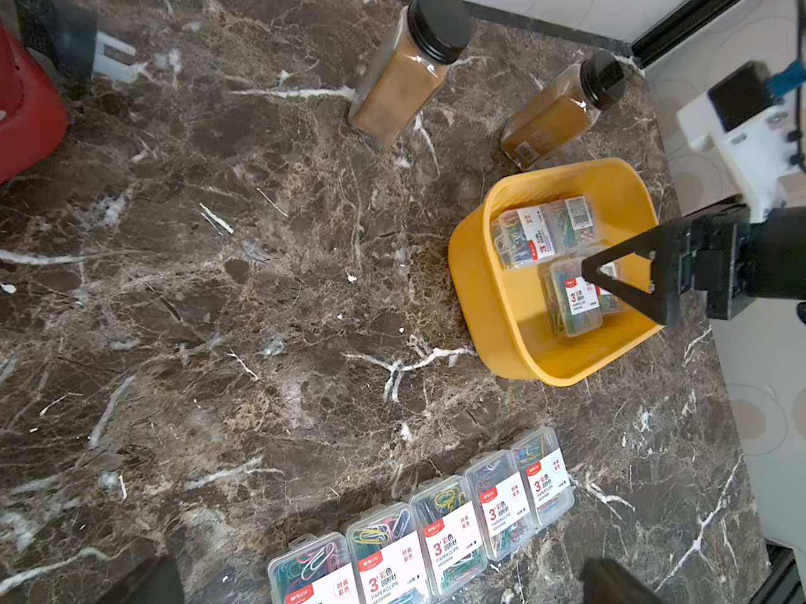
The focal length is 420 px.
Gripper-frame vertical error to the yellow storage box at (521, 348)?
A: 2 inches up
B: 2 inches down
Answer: B
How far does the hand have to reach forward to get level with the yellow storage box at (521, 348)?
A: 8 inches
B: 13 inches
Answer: A
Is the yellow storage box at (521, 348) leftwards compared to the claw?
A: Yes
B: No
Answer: B
